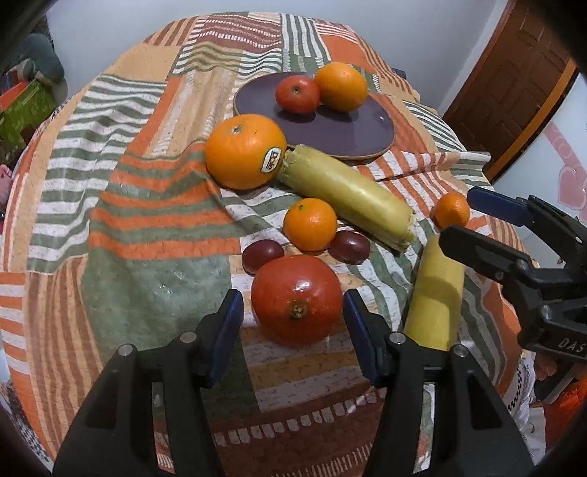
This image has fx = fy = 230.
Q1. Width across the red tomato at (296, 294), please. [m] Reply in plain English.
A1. Maybe 0.043 m.

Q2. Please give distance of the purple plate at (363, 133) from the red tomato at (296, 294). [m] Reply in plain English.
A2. roughly 0.217 m

